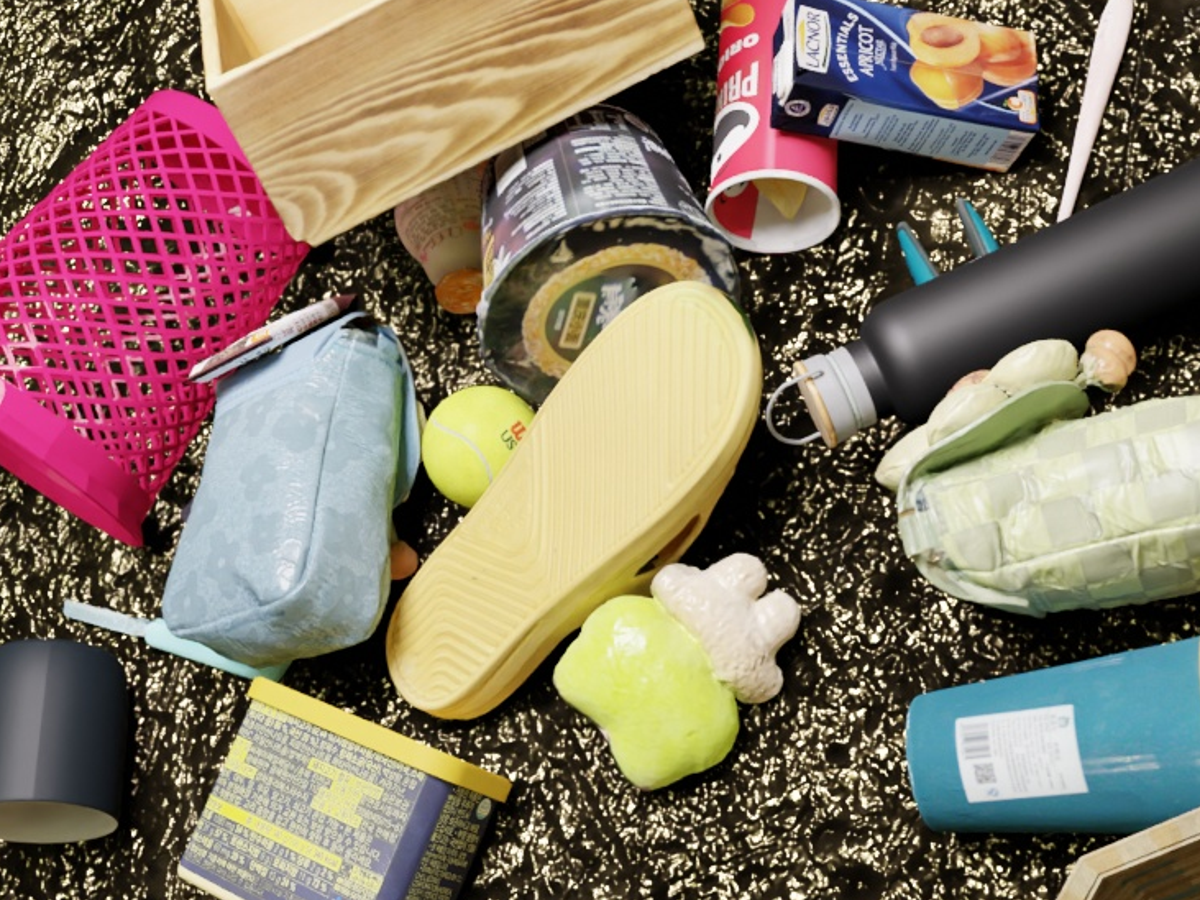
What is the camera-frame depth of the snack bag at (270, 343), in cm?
86.0
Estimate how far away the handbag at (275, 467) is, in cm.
80.2
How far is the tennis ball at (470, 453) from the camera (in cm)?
80.0
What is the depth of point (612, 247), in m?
0.725
